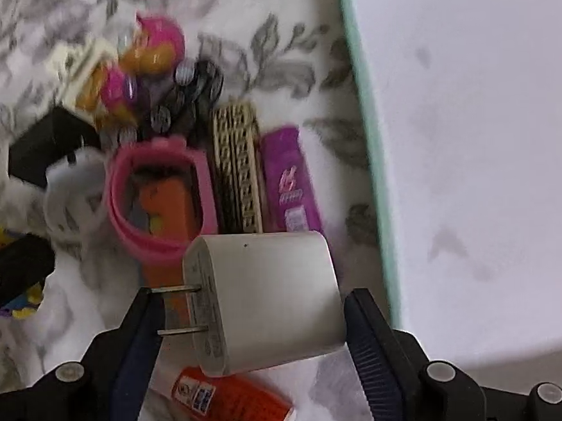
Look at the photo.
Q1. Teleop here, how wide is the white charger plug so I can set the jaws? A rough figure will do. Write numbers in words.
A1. Five centimetres

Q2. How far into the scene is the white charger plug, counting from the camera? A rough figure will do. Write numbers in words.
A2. Eleven centimetres

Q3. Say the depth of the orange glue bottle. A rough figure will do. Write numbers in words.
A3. Fifteen centimetres

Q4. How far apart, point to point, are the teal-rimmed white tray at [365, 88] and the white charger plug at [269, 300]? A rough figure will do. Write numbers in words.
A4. Ten centimetres

